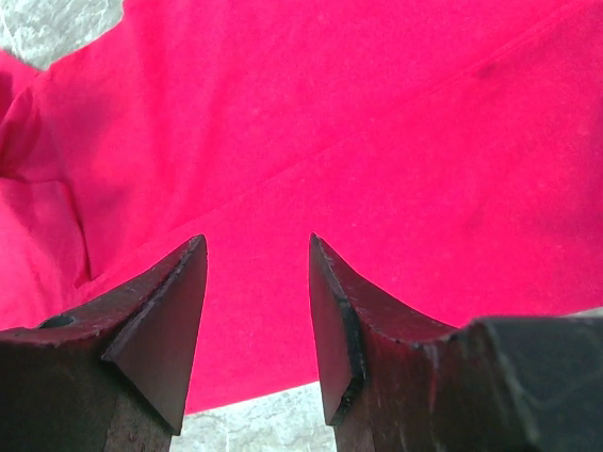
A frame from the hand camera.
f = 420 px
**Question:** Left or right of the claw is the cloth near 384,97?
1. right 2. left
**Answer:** 1

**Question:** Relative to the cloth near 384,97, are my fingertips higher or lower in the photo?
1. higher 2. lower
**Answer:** 2

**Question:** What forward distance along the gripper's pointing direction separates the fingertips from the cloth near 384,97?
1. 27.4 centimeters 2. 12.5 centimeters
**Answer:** 2

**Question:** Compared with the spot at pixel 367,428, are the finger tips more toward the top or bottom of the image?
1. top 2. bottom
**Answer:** 1

